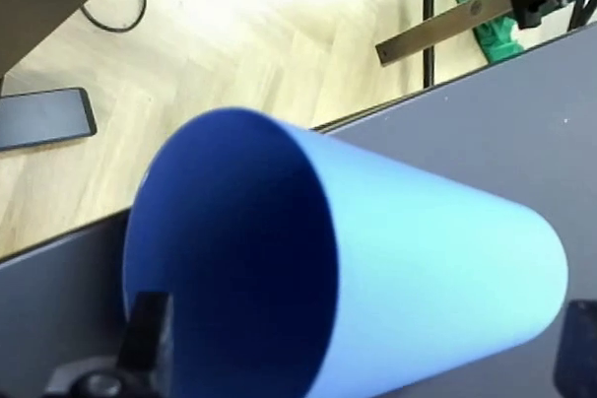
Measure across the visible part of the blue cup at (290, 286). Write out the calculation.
True size: about 12.3 cm
Opposite edges: (127, 232), (491, 353)
Apparent size = sqrt((491 - 127)^2 + (353 - 232)^2) = 384 px
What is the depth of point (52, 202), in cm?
102.0
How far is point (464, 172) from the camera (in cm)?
34.1
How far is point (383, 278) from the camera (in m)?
0.168
